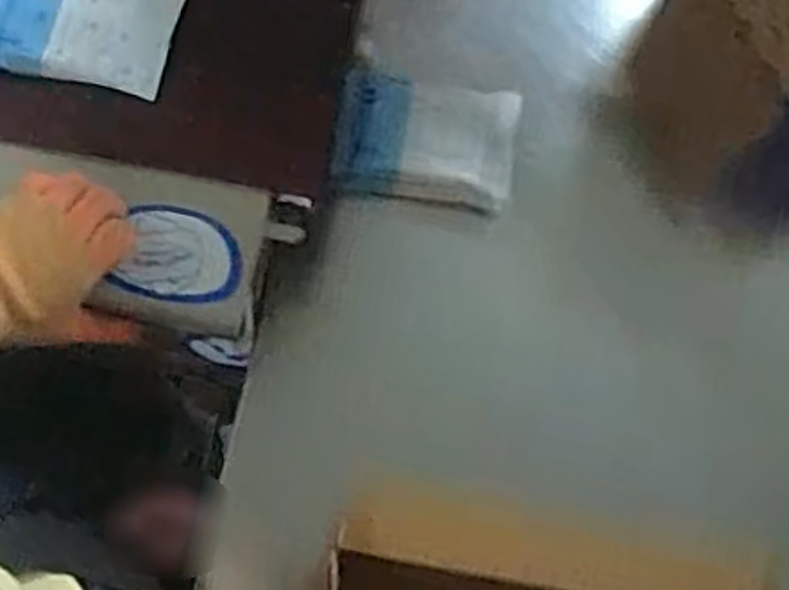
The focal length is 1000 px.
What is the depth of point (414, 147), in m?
0.746
